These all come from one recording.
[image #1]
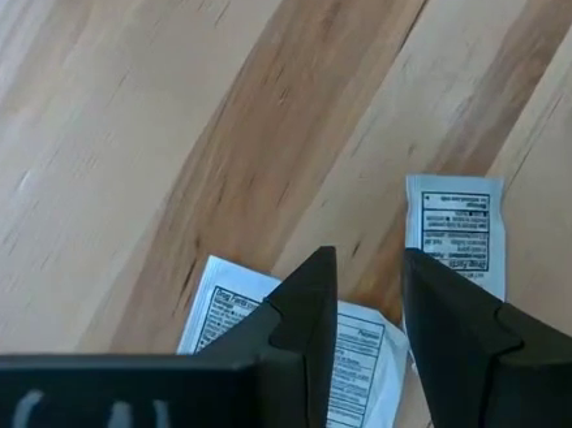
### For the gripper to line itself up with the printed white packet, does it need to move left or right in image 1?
Right.

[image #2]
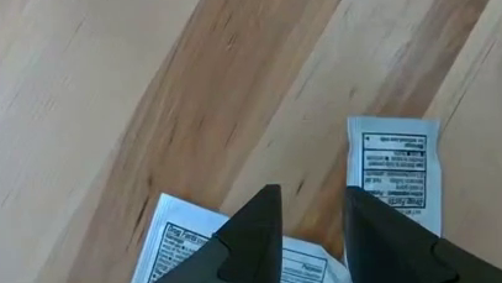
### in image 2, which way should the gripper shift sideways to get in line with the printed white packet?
Right.

